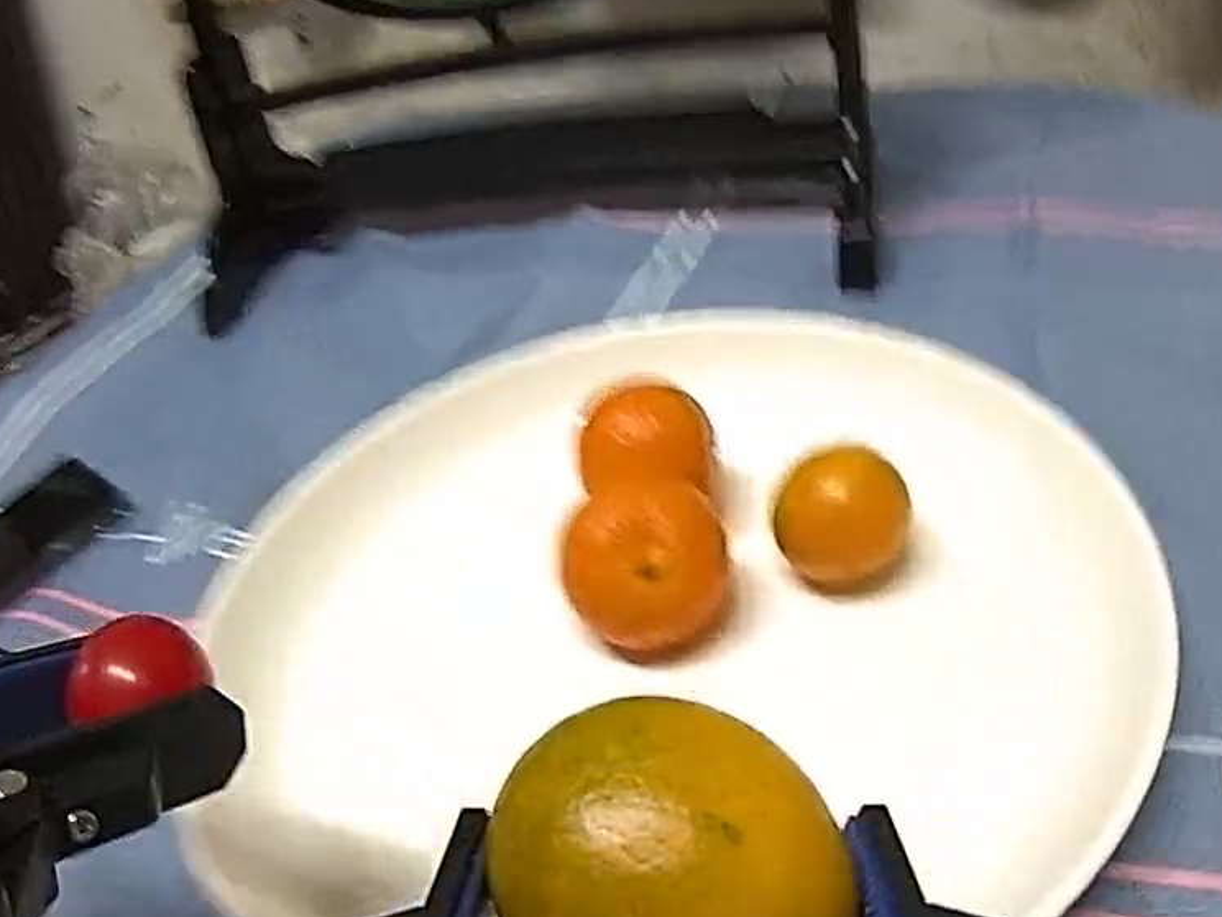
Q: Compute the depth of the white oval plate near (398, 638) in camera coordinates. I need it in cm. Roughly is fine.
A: Roughly 29 cm from the viewpoint.
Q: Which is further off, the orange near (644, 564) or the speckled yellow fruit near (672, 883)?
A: The orange.
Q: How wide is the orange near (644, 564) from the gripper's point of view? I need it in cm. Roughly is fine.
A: About 4 cm.
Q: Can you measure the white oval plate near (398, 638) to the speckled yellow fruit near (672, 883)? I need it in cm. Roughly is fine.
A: I get 21 cm.
